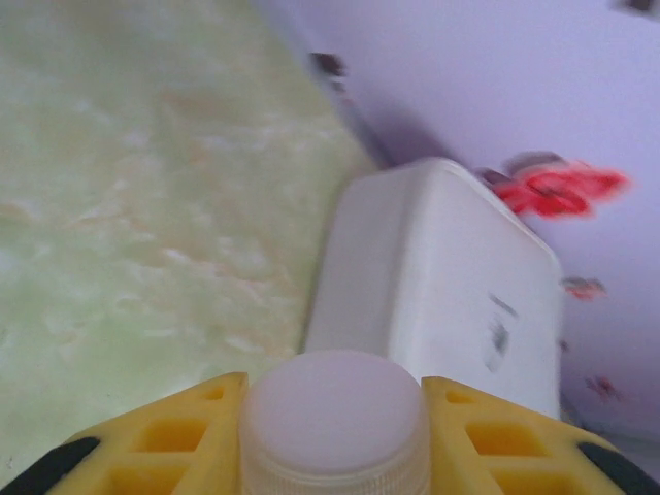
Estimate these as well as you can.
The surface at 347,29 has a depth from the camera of 32.8 cm.
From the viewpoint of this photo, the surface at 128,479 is 5.8 cm away.
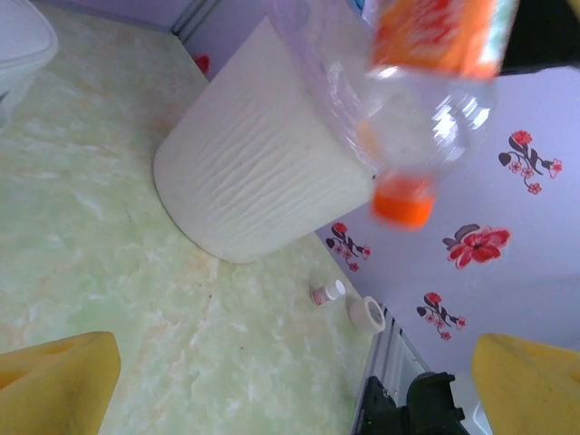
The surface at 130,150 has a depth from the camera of 44.5 cm.
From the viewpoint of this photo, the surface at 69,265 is 31.3 cm away.
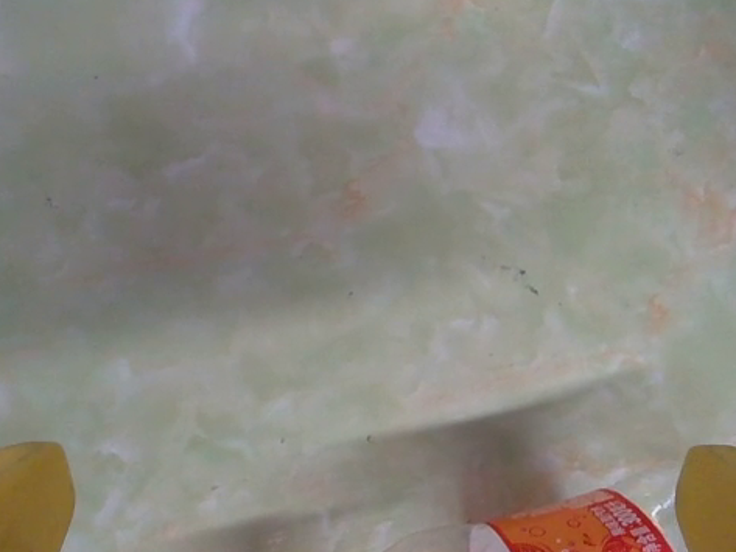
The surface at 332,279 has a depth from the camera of 21.0 cm.
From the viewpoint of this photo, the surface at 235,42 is 21.5 cm away.
